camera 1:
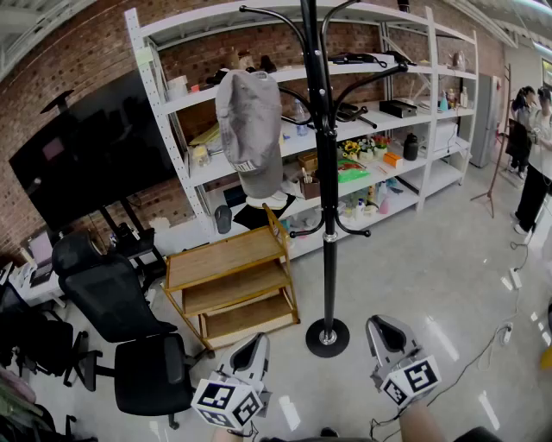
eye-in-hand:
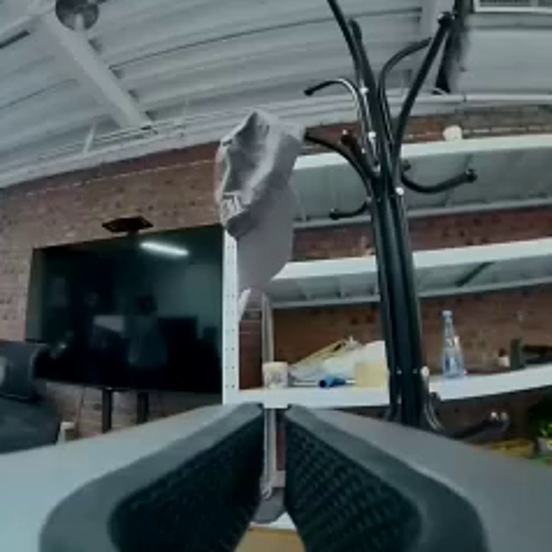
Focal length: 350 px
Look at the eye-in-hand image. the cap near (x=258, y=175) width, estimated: 10.7 centimetres
